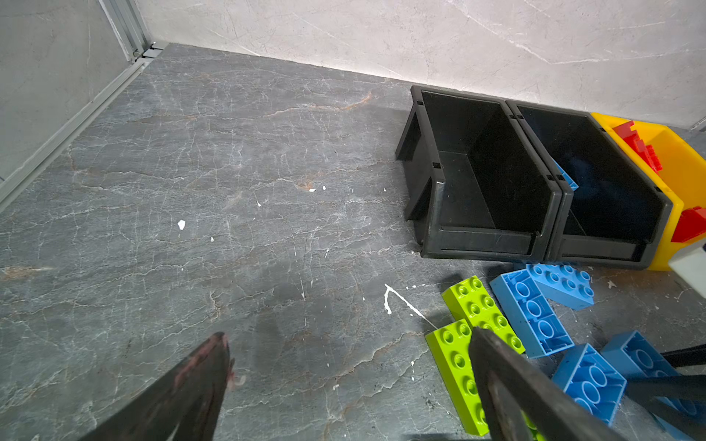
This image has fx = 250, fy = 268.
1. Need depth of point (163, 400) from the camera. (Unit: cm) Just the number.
6.9
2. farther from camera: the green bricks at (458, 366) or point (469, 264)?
point (469, 264)
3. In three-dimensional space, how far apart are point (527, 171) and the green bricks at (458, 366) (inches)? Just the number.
7.4
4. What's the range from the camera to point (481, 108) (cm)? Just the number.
30.3
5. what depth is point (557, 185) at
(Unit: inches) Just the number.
8.9
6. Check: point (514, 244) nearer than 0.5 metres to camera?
Yes
